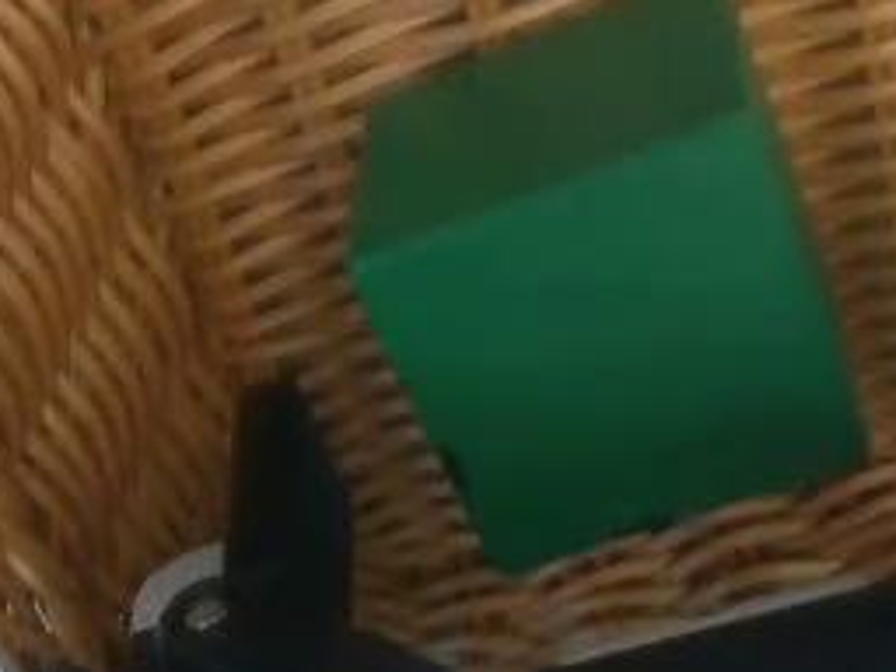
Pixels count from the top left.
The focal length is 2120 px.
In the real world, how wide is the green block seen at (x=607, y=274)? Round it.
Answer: 5 cm
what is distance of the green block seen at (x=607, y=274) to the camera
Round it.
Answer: 25 cm
